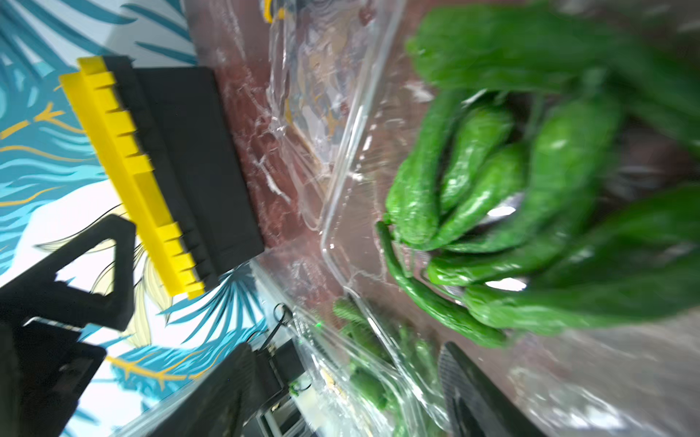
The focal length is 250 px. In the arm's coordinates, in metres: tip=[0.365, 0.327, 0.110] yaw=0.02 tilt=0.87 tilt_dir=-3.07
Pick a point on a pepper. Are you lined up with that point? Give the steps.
Pepper: pixel (574, 138)
Spot straight below the gripper: (447, 267)
Error right in the picture ≈ 0.032 m
Error up in the picture ≈ 0.073 m
Picture right, in the arm's axes = (cos(yaw), sin(yaw)) = (cos(0.02), sin(0.02)) = (1.000, 0.020)
Picture up, in the arm's axes = (-sin(yaw), cos(yaw)) = (-0.020, 1.000)
Move = error right · picture right + error up · picture up = 0.032 · (1.000, 0.020) + 0.073 · (-0.020, 1.000) = (0.031, 0.074) m
New position = tip + move = (0.365, 0.327) + (0.031, 0.074) = (0.396, 0.401) m
Distance to move = √(0.031² + 0.074²) = 0.080 m
Lined up (within 0.02 m)? 0.080 ≥ 0.02, so no
